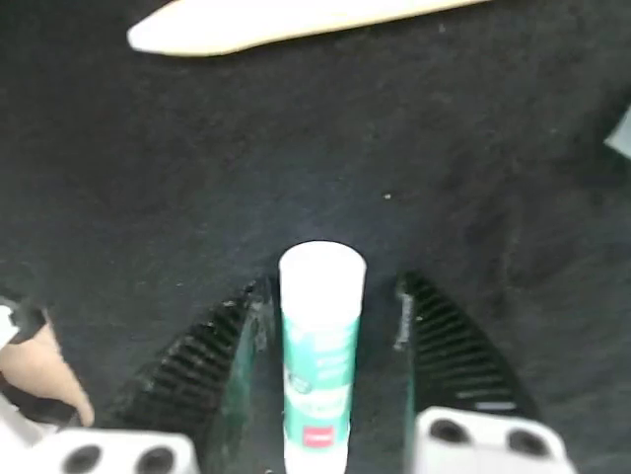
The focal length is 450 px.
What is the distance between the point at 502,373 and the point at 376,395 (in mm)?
61

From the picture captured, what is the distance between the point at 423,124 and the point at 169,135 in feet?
0.194

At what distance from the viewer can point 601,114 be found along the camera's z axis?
96 millimetres

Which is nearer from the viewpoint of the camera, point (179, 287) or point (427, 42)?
point (427, 42)

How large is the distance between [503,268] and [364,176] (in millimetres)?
44

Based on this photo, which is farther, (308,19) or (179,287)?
(179,287)

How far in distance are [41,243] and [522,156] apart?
0.412 ft

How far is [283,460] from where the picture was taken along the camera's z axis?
16.0cm

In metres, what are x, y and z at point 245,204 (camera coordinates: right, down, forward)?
(-0.016, -0.007, 0.114)

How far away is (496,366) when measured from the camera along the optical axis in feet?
0.294

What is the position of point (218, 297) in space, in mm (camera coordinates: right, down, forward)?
(-26, 19, 129)

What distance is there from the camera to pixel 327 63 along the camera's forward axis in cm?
9.6

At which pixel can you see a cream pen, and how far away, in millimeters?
(295, 21), 92 millimeters

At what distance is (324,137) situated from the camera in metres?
0.103

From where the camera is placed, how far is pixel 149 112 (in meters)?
0.104

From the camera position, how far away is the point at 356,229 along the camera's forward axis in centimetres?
11.5

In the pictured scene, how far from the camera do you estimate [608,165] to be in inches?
3.96
